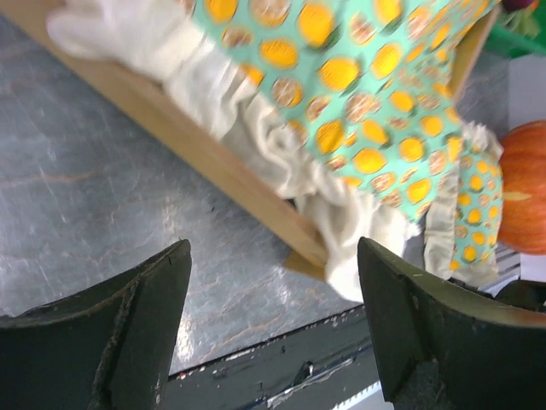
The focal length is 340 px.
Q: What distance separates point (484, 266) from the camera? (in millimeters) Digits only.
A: 515
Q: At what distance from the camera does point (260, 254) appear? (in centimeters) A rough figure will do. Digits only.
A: 35
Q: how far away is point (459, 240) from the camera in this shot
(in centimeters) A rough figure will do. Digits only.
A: 49
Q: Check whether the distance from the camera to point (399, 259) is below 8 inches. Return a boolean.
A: True
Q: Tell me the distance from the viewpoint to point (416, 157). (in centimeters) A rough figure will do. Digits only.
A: 25
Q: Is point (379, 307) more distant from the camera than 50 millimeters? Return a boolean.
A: True
